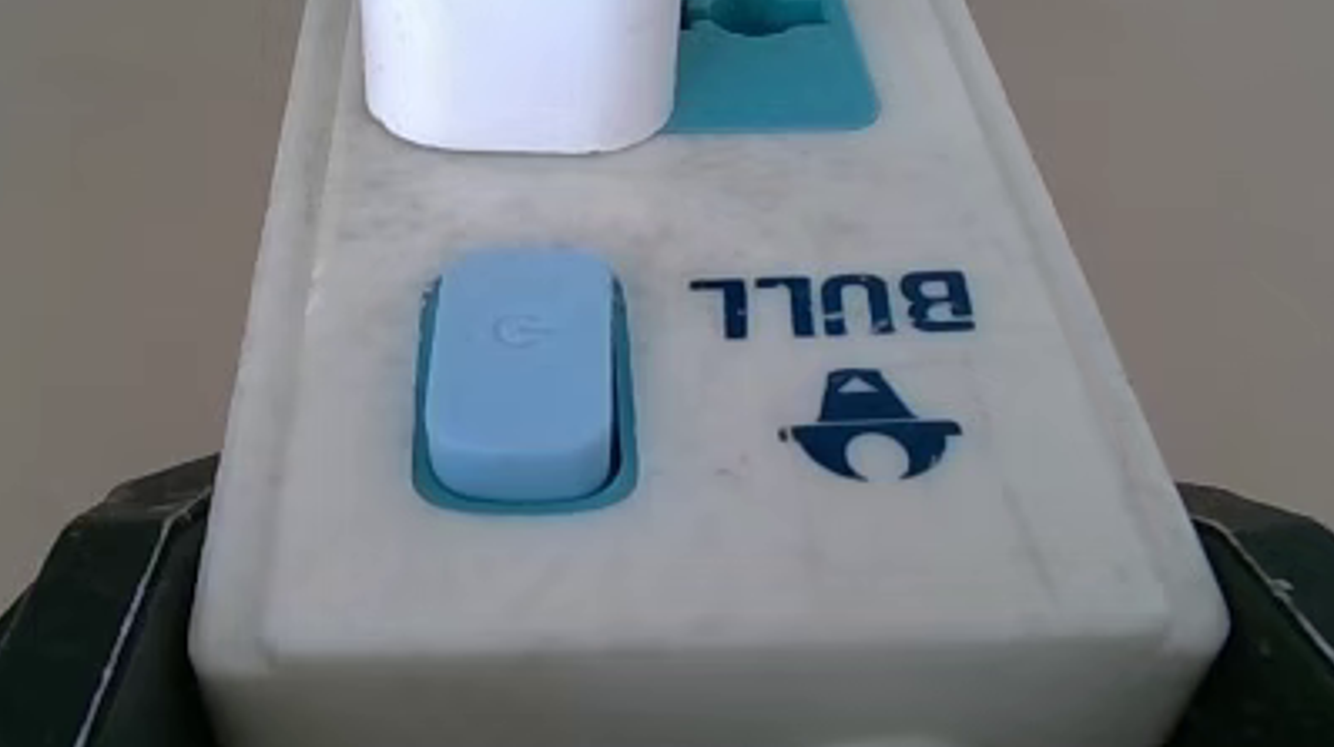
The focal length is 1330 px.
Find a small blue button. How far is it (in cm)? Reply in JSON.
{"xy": [524, 353], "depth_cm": 7.6}
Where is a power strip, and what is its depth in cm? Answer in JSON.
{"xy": [883, 567], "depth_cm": 6.9}
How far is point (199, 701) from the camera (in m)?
0.07
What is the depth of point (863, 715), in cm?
7.1
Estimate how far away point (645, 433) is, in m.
0.08
